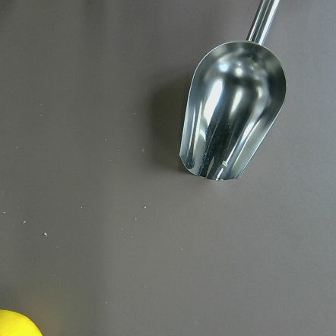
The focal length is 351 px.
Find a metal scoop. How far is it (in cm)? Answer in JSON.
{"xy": [235, 112], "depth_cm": 38.2}
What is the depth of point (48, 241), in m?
0.387
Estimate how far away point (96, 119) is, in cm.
39.4
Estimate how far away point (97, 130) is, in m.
0.393
